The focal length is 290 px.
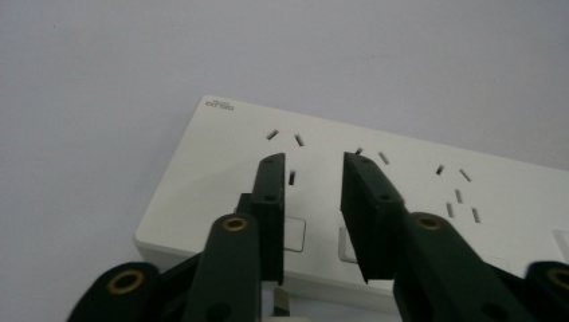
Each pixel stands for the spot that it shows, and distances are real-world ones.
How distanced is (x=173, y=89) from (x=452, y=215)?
6.96 inches

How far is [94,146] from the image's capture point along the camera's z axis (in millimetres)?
156

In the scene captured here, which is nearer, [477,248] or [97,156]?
[477,248]

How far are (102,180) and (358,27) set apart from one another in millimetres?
251

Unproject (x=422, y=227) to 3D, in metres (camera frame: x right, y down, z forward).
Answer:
(0.033, 0.016, 0.069)

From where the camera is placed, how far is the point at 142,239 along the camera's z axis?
106mm

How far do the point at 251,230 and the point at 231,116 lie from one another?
3.66 inches

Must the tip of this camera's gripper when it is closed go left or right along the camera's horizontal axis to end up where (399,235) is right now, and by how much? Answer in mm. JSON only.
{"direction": "right", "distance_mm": 19}

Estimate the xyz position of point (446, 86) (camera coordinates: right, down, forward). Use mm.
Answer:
(134, -62, 240)

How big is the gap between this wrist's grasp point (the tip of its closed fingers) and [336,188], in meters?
0.024

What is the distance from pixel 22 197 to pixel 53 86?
7.9 cm

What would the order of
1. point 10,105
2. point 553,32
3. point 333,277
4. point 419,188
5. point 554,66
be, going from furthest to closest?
point 553,32 → point 554,66 → point 10,105 → point 419,188 → point 333,277

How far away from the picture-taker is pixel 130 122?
0.169 metres

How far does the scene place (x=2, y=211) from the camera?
0.422 feet

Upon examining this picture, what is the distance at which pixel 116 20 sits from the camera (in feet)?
0.748

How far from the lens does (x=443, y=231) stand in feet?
0.223

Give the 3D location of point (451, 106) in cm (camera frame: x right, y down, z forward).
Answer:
(12.9, -4.2, 22.4)

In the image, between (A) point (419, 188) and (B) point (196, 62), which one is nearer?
(A) point (419, 188)

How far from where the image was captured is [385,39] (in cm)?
27.2

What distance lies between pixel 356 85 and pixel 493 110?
0.369 ft

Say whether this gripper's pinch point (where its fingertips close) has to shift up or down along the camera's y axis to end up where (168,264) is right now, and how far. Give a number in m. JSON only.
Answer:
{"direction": "down", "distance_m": 0.028}

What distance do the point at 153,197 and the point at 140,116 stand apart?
0.078 meters

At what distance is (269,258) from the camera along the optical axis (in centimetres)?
7.7

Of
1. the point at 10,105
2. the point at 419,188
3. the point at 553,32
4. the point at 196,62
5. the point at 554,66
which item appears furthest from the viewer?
the point at 553,32

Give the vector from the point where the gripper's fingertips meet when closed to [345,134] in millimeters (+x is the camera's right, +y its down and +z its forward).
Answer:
(22, -21, 40)

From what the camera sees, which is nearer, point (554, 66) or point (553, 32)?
point (554, 66)

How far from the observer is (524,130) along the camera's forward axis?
22.0cm
